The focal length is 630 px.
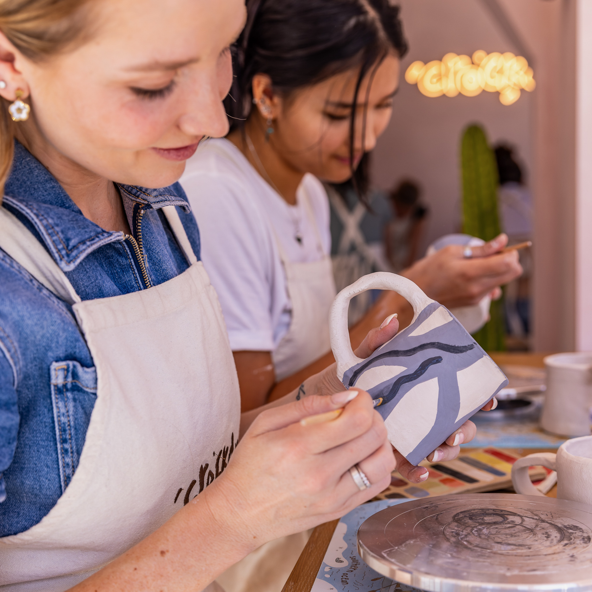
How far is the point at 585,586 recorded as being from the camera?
55cm

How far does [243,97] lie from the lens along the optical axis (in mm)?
1423

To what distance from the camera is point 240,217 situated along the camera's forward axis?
1.33 meters

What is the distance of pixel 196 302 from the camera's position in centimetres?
89

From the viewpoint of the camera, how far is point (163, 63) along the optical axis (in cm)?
61

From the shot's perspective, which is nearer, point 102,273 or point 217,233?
point 102,273

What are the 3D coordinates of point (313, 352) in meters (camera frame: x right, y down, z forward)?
(0.04, 0.14, 1.53)

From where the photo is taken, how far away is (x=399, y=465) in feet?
2.64

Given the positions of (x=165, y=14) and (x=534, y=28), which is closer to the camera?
(x=165, y=14)

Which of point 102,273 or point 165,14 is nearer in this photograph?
point 165,14

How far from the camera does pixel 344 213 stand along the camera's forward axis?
3.60 metres

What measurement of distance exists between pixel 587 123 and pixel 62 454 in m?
1.98

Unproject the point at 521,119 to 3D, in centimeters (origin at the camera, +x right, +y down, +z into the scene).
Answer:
(239, -187, 663)

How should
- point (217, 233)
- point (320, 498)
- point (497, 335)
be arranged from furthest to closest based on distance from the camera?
point (497, 335), point (217, 233), point (320, 498)

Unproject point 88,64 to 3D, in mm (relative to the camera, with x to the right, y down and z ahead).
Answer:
(-201, -224, 604)

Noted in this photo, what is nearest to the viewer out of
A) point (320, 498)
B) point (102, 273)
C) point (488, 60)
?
point (320, 498)

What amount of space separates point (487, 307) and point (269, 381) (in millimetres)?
526

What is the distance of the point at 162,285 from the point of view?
832mm

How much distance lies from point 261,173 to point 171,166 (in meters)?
0.85

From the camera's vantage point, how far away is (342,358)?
752 millimetres

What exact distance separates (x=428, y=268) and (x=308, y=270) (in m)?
0.32

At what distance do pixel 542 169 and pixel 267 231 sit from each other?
2.44 m

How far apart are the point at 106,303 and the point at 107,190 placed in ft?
0.71
